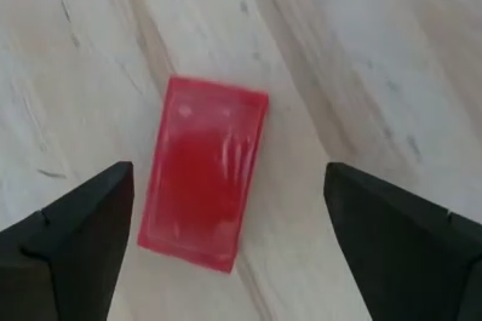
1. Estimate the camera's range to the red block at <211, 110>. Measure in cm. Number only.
13
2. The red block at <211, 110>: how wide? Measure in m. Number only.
0.03
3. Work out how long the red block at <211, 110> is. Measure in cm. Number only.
6
